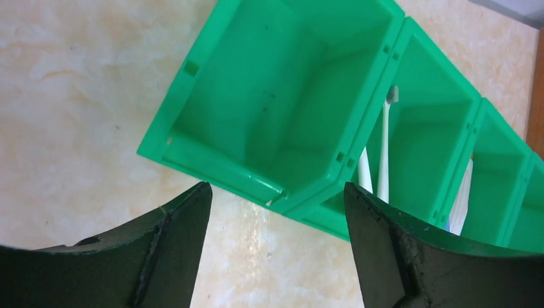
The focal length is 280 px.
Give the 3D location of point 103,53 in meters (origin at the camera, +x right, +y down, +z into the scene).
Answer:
(-0.122, -0.071, 0.193)

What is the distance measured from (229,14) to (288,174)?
125 mm

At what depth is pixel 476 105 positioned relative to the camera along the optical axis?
0.839 ft

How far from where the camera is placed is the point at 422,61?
0.234m

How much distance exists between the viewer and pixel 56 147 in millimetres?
186

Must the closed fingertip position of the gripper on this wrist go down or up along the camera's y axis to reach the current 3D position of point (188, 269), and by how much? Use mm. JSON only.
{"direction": "down", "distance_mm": 28}

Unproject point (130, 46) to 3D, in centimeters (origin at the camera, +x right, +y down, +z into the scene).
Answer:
(-10.6, -7.8, 20.0)

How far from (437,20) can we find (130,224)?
398mm

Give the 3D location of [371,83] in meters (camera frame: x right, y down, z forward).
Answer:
(0.068, -0.051, 0.198)

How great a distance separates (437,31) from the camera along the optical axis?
341mm

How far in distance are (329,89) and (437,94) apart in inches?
4.62

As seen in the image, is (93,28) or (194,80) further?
(93,28)

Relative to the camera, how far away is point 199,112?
0.223 metres

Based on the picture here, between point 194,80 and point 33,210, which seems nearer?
point 194,80

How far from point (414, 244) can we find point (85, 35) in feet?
0.750

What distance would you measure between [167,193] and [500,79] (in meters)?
0.484

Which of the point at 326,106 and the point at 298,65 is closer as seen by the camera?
the point at 326,106

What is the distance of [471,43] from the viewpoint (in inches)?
14.72

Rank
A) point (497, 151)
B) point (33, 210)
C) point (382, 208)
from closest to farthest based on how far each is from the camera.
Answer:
1. point (382, 208)
2. point (33, 210)
3. point (497, 151)

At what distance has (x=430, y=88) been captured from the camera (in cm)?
26.4

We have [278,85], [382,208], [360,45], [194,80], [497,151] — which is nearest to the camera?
[382,208]

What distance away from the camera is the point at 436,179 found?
9.86 inches

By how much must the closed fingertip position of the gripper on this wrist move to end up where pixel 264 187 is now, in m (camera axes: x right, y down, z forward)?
(-0.009, 0.006, 0.059)

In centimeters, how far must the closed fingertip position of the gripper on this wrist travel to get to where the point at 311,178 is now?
5.6

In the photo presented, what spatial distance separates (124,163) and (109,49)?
8.2 cm

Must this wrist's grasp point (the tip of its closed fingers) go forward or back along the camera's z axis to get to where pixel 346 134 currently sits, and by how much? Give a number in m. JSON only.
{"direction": "forward", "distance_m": 0.044}

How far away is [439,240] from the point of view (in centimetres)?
7.3
